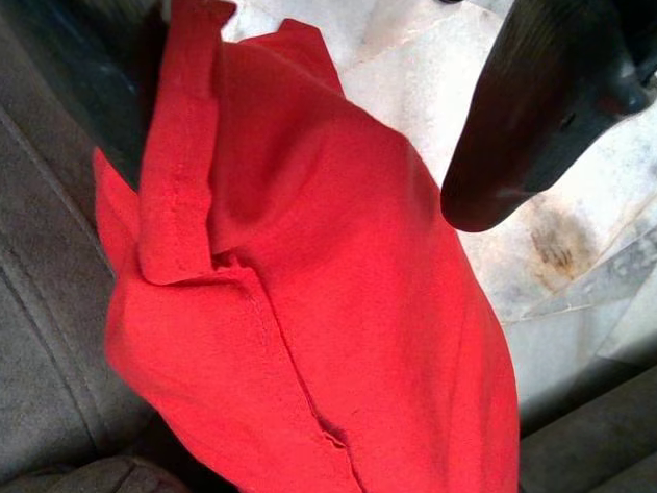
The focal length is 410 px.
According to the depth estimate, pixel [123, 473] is 0.16 m from the camera.
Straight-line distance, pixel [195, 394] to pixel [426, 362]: 0.06 m.
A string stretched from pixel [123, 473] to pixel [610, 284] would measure 0.89 m.
